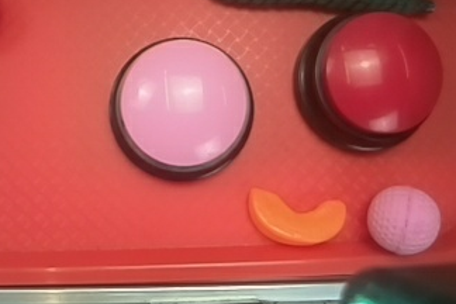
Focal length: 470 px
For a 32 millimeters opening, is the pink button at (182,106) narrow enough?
no
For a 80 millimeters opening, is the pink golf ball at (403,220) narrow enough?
yes
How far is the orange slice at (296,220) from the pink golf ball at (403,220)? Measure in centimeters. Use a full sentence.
The orange slice at (296,220) and the pink golf ball at (403,220) are 6.0 centimeters apart.
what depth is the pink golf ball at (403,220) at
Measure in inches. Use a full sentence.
The pink golf ball at (403,220) appears at a camera distance of 10.2 inches.
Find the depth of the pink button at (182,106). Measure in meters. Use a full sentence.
The pink button at (182,106) sits 0.262 meters from the camera.
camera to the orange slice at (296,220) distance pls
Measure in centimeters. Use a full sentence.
From the lens, the orange slice at (296,220) is about 28.3 centimeters away.
